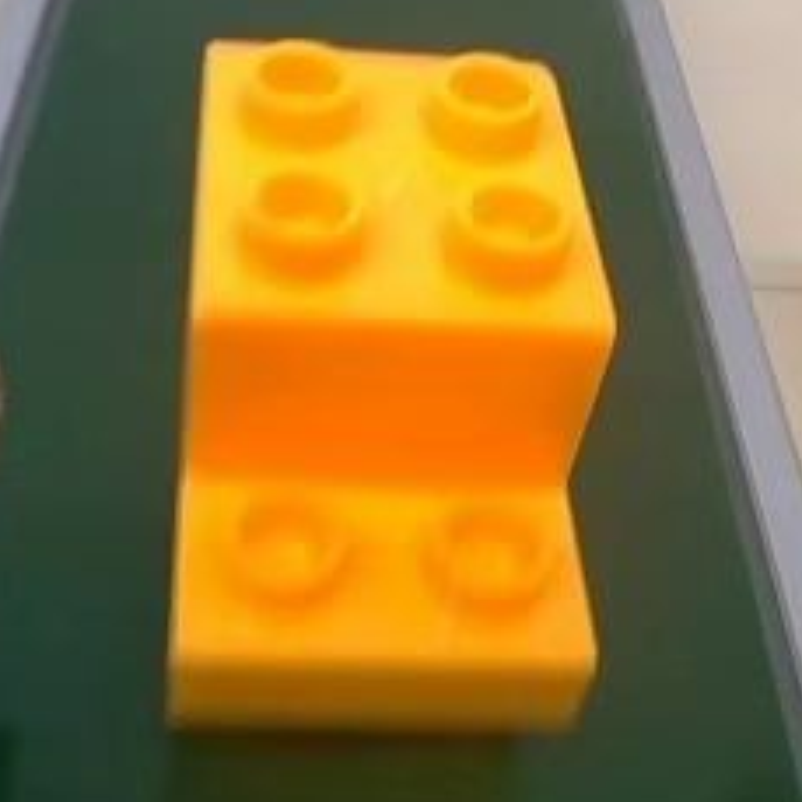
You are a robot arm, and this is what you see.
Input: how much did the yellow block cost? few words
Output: Can't tell from the photo.
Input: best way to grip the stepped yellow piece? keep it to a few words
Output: Grip the flat opposite sides, firmly.
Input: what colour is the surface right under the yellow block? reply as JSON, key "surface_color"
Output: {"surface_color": "green"}
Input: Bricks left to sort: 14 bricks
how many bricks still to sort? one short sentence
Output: There are 14 bricks left to sort.
Input: How long does the block seen at <390, 372> measure from end to end in centimetres? No need to be exact. Tell me briefly.
Output: 6 cm.
